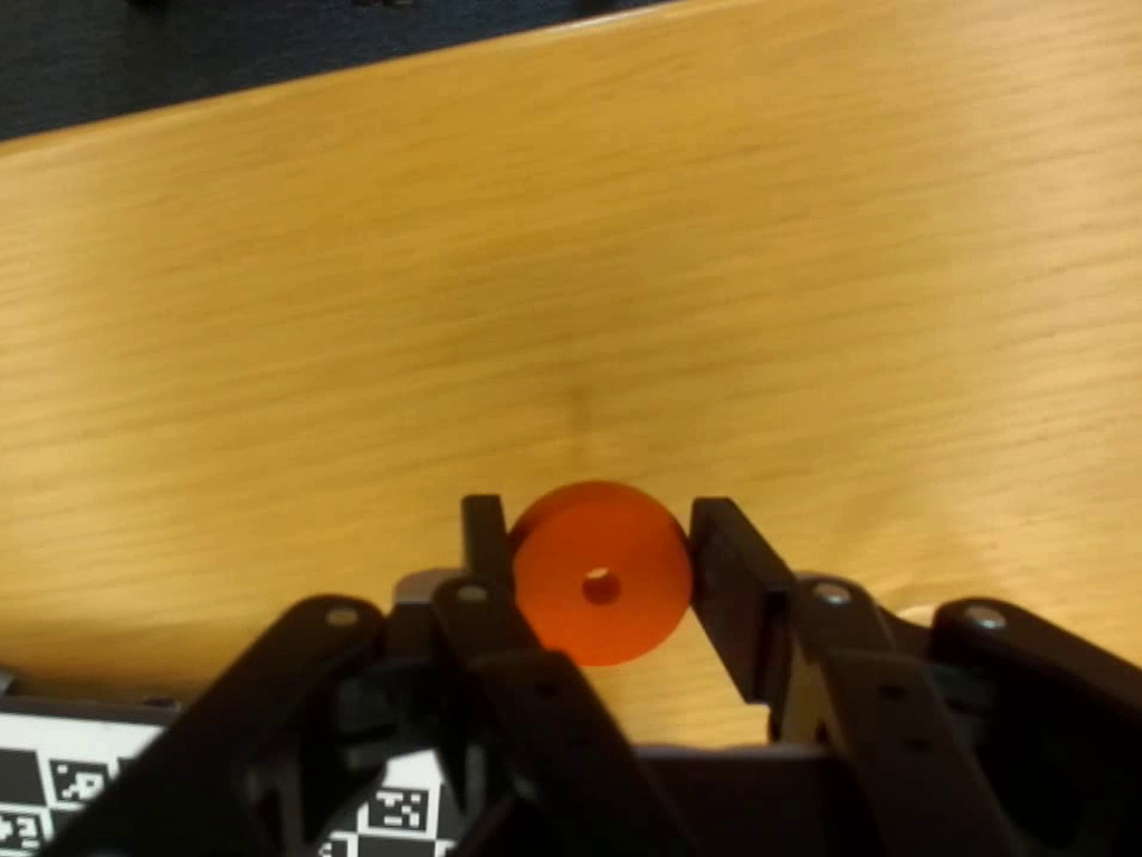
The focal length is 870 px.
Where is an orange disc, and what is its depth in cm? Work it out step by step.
Location: (594, 636)
Edges: (595, 481), (610, 666)
Apparent size = √((610 - 595)² + (666 - 481)²) = 186 px
Physical size ≈ 3.6 cm
Distance from the camera = focal length · physical size / apparent size = 870 · 3.6 / 186 = 16.8 cm
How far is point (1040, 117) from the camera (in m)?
0.173
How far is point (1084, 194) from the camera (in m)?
0.178
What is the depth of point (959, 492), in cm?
20.2
